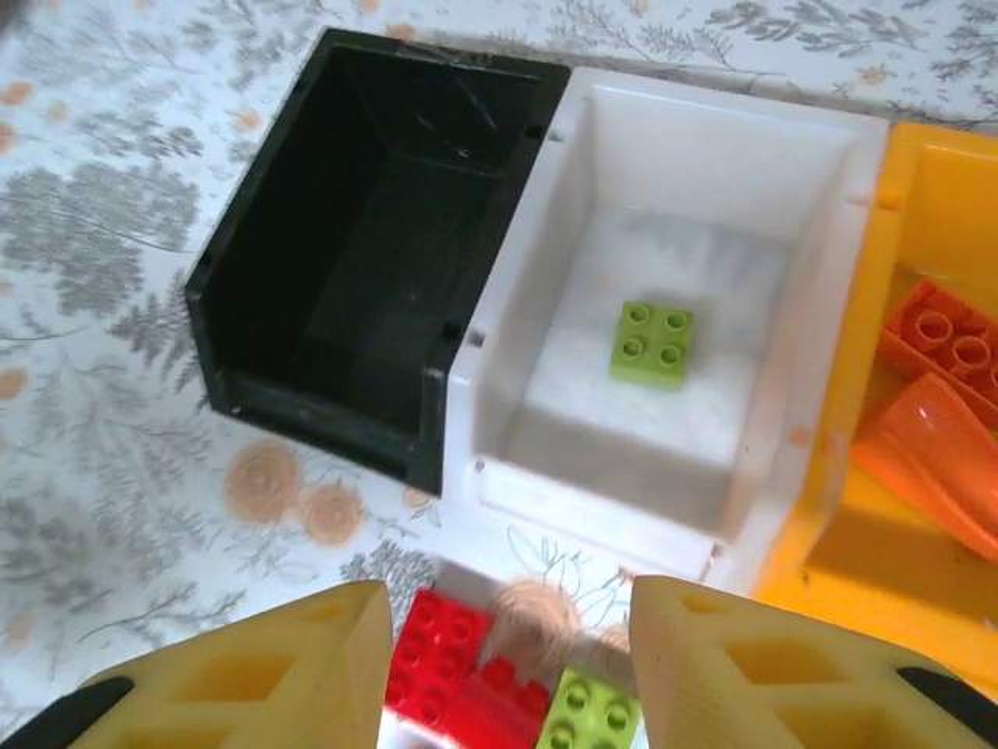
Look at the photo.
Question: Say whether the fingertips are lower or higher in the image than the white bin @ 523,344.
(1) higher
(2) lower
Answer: 2

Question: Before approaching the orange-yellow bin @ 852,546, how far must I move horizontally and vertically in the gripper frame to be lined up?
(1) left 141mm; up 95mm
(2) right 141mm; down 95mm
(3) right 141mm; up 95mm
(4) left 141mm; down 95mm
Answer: 2

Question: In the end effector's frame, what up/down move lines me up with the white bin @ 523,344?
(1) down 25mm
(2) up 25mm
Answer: 1

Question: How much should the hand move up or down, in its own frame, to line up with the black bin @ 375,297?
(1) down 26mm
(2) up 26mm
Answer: 1

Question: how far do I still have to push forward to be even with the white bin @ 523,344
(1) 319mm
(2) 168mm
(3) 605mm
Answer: 2

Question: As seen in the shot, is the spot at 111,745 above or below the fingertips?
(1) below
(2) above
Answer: 1

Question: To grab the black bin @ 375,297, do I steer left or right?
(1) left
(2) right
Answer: 1

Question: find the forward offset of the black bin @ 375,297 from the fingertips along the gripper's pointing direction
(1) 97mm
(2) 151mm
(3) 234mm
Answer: 3

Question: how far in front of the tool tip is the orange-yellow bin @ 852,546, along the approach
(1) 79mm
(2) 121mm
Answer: 2

